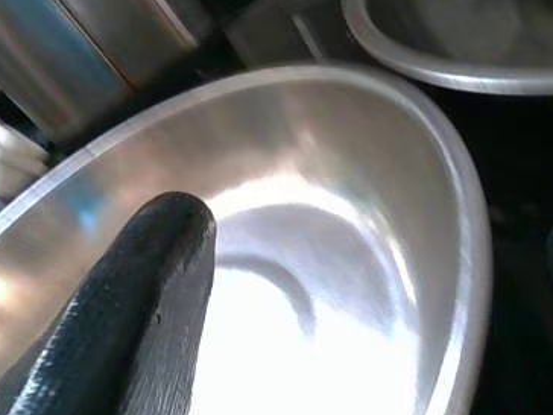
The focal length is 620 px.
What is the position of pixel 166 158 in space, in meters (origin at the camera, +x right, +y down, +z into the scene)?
(-0.036, -0.016, 0.199)

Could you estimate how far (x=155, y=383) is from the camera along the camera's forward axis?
6.8 cm

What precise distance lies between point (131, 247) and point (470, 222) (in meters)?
0.060

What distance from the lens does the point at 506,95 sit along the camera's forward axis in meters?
0.129

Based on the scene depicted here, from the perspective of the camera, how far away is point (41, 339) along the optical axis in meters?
0.064

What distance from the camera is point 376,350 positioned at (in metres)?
0.136

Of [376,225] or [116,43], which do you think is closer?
[376,225]

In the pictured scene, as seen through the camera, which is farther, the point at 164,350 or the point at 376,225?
the point at 376,225

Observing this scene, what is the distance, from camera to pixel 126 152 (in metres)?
0.202

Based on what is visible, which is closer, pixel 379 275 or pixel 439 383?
pixel 439 383

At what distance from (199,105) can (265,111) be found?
0.023 meters

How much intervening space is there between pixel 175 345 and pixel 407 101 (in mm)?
84

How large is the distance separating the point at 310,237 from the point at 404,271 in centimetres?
3.5

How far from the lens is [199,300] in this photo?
9.0 cm

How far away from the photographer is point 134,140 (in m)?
0.199

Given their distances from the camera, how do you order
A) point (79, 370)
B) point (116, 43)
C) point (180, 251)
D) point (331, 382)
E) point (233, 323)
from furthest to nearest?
1. point (116, 43)
2. point (233, 323)
3. point (331, 382)
4. point (180, 251)
5. point (79, 370)

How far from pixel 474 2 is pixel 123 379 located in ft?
0.567

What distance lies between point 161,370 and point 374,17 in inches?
5.47

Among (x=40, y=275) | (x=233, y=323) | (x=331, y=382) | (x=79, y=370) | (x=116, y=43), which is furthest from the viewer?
(x=116, y=43)

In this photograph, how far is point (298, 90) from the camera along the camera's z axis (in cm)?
16.5

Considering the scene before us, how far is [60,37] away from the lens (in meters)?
0.285

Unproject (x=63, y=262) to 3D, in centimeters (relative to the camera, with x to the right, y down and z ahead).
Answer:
(-7.3, 1.9, 21.1)

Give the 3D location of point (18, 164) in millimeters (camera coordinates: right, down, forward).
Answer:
(-131, -22, 314)
